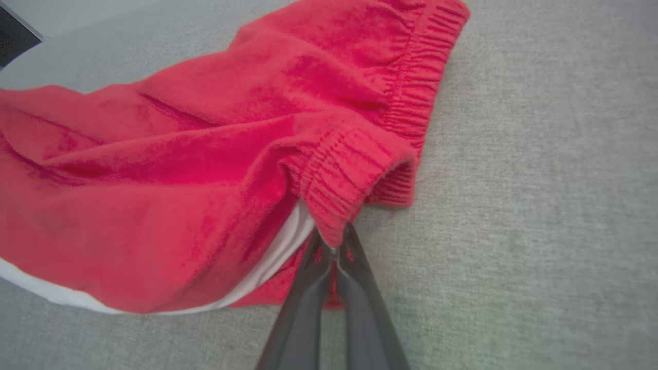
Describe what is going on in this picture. A dark gripper reaches in from the bottom and pinches the ribbed edge of a piece of clothing. The garment is reddish-pink with a strip of white, and it lies rumpled on a plain grey surface. A dark object is partly visible in the top left corner.
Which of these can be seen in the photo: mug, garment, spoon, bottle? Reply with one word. Garment
How far away does the surface at <225, 110> sit from the point where this was shot? Roughly is fine. 0.11 m
Estimate how far from the lens the point @ <180, 170> is. Roughly is fine. 0.11 m
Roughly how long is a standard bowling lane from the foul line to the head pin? It is about 18 metres, or 60 feet, long.
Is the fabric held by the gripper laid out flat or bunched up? It is bunched up, with loose folds running through it.
Please report the distance between the lens and the surface at <188, 304>. Roughly is fine. 0.10 m
